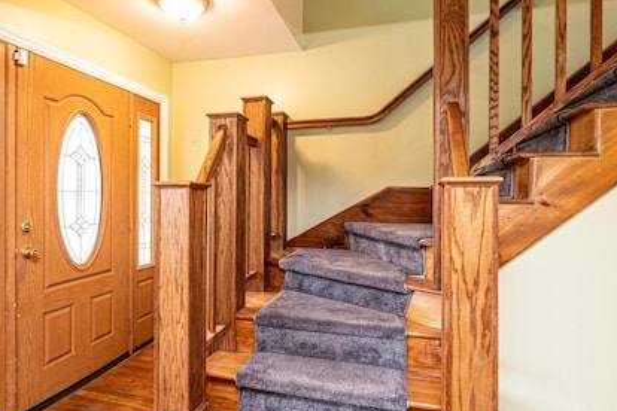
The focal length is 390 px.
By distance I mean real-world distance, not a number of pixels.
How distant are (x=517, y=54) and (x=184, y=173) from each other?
2.76 metres

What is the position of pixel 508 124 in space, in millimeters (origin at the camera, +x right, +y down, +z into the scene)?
(1378, -569, 2807)

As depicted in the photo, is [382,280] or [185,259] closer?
[185,259]

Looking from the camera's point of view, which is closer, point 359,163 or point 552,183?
point 552,183

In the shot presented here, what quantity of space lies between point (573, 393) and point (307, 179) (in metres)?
2.10

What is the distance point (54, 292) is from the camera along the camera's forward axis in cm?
228

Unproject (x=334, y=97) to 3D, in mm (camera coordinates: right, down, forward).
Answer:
(199, -884, 3193)

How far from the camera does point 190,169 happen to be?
3418 mm

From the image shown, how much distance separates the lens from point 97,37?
2.57 metres

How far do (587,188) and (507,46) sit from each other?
156 cm

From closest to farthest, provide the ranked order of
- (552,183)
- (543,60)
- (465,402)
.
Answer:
(465,402), (552,183), (543,60)

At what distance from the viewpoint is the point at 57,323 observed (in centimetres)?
231

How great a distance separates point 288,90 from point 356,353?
218 centimetres

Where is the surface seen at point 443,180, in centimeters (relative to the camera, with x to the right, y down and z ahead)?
(46, -9, 138)

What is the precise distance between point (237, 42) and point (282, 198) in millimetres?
1278

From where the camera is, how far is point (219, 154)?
6.52 feet

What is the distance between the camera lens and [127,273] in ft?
9.42

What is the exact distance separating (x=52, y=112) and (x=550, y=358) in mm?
2895

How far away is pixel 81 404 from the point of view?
229 centimetres

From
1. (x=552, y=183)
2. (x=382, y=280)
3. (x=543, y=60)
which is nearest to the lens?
(x=552, y=183)

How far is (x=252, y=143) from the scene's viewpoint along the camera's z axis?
2430 mm

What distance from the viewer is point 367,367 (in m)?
1.89
